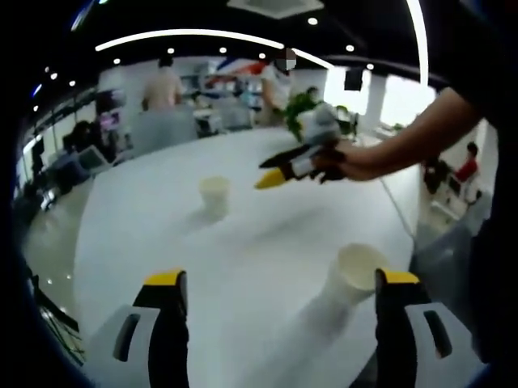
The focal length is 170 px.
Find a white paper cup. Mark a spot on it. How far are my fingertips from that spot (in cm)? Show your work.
Where the fingertips would meet: at (273, 265), depth ≈ 12.4 cm
White paper cup: at (214, 187), depth ≈ 36.0 cm
Ahead = object depth − fingertip depth = 36.0 − 12.4 = 23.6 cm
Right of the fingertips ≈ -13.3 cm
Down from the fingertips ≈ -7.5 cm
Distance = √(ahead² + right² + down²) = √(23.6² + (-13.3)² + (-7.5)²) = 28.1 cm
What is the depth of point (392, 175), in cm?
72.8
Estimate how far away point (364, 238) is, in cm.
36.5
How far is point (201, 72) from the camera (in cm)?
351.7
